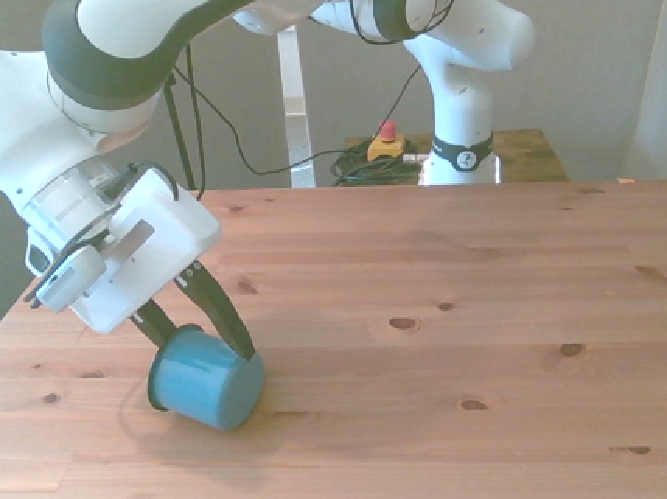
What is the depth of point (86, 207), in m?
0.501
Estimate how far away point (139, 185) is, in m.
0.490
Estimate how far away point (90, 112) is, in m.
0.509
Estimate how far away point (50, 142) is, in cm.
50.2
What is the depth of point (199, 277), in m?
0.523
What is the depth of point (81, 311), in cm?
58.3
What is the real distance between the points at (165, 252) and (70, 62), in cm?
16.2
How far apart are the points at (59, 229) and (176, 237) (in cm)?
10.1
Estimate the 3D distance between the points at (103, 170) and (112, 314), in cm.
14.0
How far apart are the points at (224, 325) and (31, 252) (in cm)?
18.7
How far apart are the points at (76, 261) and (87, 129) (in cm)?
11.9
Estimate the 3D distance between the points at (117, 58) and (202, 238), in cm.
15.2
